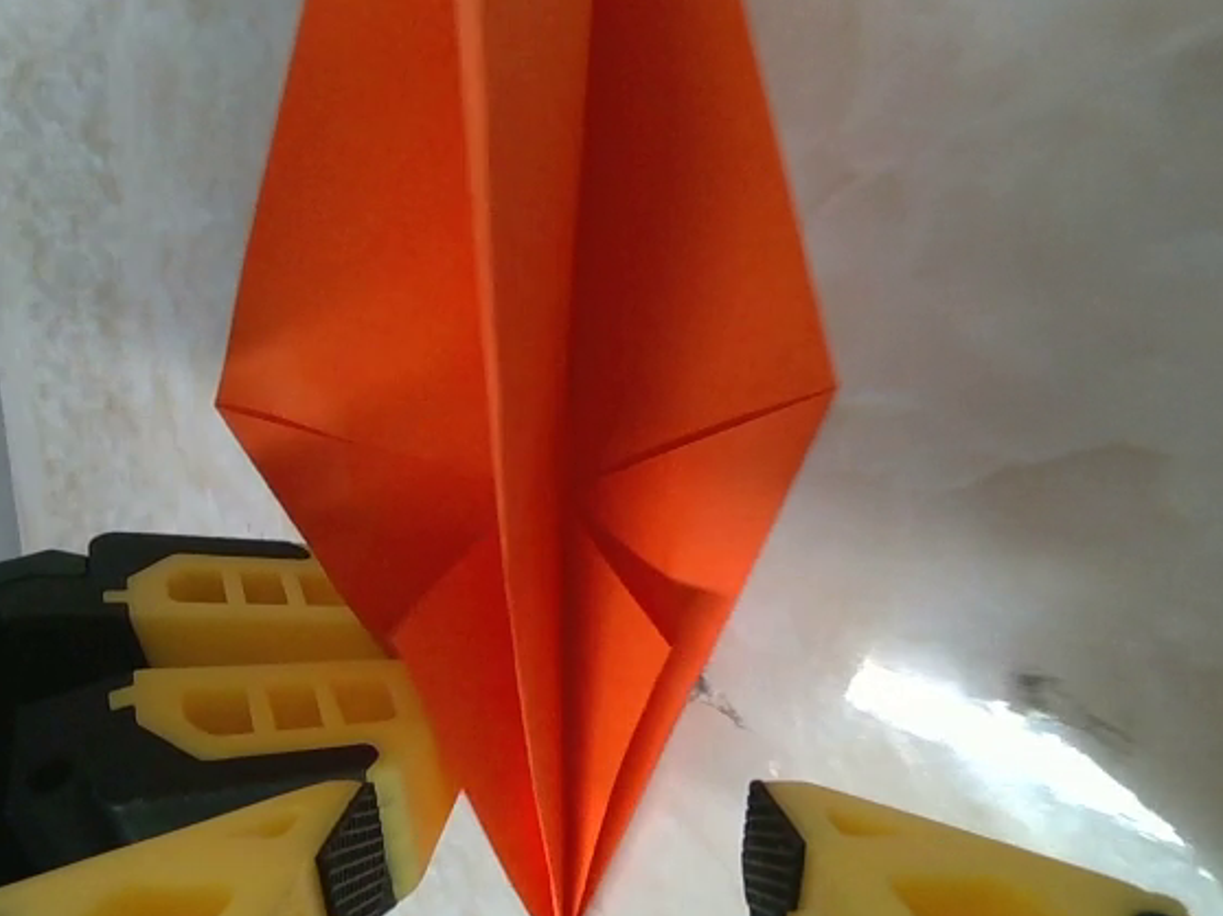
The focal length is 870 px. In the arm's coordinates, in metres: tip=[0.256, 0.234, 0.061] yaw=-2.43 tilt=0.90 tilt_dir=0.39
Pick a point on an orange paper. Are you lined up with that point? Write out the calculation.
Orange paper: pixel (610, 248)
Going straight down, the gripper lands at: (823, 697)
Offset right in the picture ≈ -0.036 m
Offset up in the picture ≈ 0.065 m
Picture right, in the arm's axes = (cos(yaw), sin(yaw)) = (cos(-2.43), sin(-2.43)) = (-0.757, -0.653)
Picture up, in the arm's axes = (-sin(yaw), cos(yaw)) = (0.653, -0.757)
Move = offset right × picture right + offset up × picture up = -0.036 × (-0.757, -0.653) + 0.065 × (0.653, -0.757) = (0.070, -0.026) m
New position = tip + move = (0.256, 0.234) + (0.070, -0.026) = (0.326, 0.208) m
Length of the move = √(0.070² + (-0.026)²) = 0.075 m
Lined up (within 0.02 m)? 0.075 ≥ 0.02, so no
